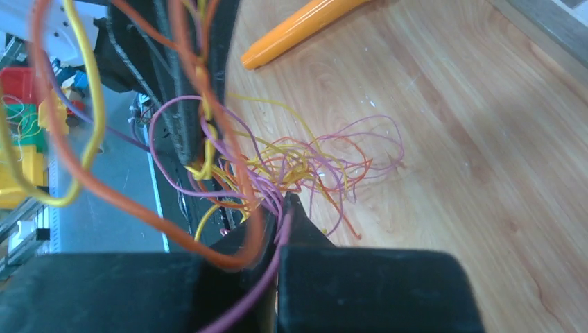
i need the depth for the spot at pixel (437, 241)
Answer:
around 27.7cm
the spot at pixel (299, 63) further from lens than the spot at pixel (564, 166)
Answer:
yes
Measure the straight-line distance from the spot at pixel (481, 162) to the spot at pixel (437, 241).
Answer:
around 8.2cm
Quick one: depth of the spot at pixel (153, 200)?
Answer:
around 50.4cm
